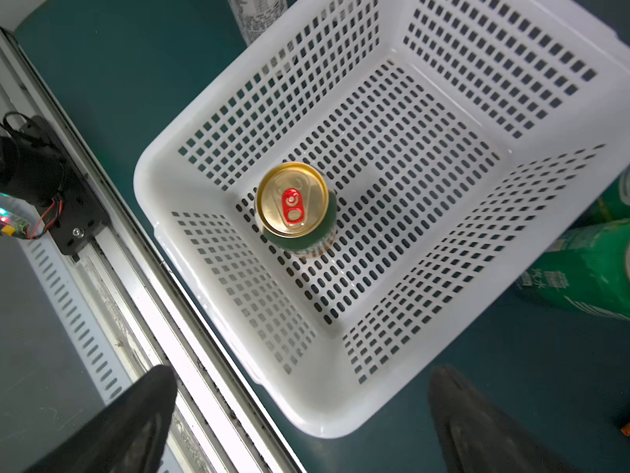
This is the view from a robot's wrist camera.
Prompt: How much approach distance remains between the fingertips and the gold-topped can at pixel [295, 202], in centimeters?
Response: 12.3 cm.

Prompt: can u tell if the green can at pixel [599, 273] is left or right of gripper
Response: Right.

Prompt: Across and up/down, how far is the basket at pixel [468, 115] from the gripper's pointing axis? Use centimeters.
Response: 19.9 cm right, 6.3 cm up.

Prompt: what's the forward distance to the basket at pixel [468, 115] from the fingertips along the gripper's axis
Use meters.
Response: 0.272 m.

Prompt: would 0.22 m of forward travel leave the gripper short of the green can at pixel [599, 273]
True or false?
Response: False.

